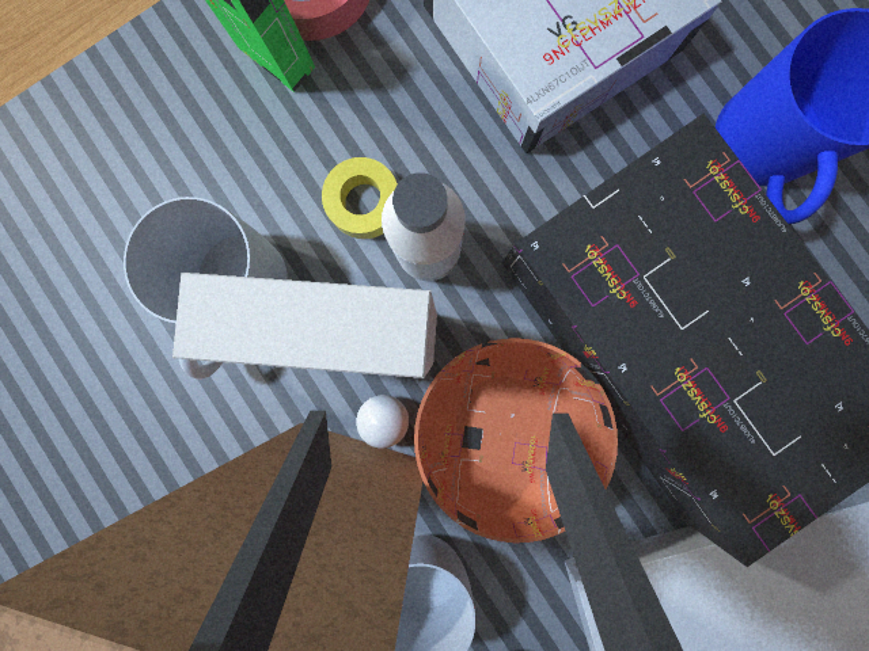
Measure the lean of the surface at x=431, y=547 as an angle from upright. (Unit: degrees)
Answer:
6
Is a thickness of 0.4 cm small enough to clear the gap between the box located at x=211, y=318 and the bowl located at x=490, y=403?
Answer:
Yes.
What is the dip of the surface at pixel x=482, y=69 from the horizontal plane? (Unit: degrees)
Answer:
90
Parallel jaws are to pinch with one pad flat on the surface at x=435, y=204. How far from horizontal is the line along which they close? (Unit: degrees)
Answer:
90
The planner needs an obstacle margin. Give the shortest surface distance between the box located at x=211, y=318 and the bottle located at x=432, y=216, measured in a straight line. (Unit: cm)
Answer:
2.7
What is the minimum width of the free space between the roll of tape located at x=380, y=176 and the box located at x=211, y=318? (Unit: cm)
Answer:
5.8
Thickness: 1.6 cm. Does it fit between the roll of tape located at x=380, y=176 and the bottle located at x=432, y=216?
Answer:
No.
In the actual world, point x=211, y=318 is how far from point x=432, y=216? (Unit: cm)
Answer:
12.1
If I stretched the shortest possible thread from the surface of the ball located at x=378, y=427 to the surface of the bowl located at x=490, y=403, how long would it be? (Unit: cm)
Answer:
1.3
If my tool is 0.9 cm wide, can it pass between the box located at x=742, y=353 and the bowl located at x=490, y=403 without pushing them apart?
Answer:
No.
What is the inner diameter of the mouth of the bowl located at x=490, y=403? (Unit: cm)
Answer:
13.0
